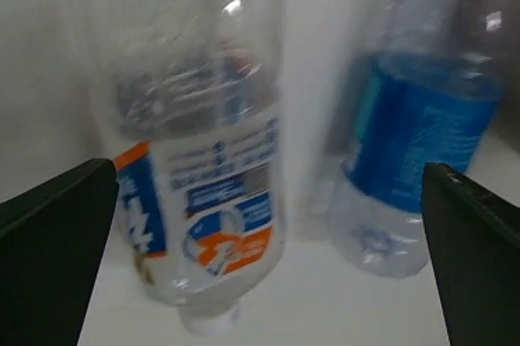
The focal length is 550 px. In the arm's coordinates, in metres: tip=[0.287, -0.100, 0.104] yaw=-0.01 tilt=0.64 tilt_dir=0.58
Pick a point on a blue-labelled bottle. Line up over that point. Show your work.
Blue-labelled bottle: pixel (440, 56)
Where the gripper would land: (206, 110)
Offset right in the picture ≈ 0.131 m
Offset up in the picture ≈ -0.024 m (measured in the arm's xy plane; from this camera angle, the point appears above the landing spot)
Picture right, in the arm's axes = (cos(yaw), sin(yaw)) = (cos(-0.01), sin(-0.01)) = (1.000, -0.010)
Picture up, in the arm's axes = (-sin(yaw), cos(yaw)) = (0.010, 1.000)
Move = offset right * picture right + offset up * picture up = 0.131 * (1.000, -0.010) + (-0.024) * (0.010, 1.000) = (0.131, -0.025) m
Target = tip + move = (0.287, -0.100) + (0.131, -0.025) = (0.418, -0.125) m
Distance to move = sqrt(0.131^2 + (-0.025)^2) = 0.133 m
Lined up already (within 0.02 m)? 0.133 >= 0.02, so no
